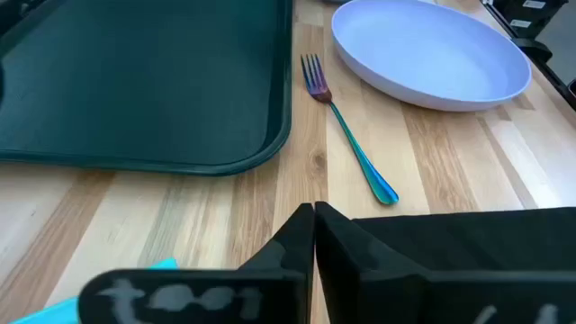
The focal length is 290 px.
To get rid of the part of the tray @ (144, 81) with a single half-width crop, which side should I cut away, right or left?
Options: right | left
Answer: left
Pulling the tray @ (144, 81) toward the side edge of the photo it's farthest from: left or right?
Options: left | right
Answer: right
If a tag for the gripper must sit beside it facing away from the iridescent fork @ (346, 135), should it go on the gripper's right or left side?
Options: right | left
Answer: left
